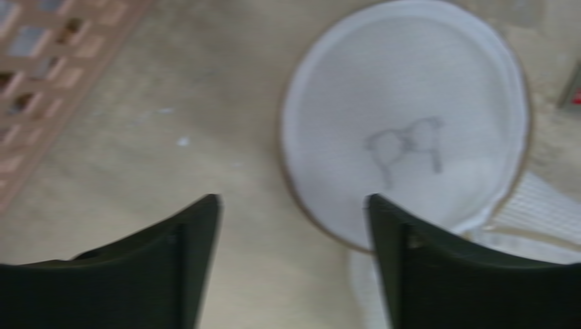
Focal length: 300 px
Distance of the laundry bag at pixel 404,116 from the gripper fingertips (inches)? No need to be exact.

4

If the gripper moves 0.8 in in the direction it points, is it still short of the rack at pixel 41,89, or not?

yep

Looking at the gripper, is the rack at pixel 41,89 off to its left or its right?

left

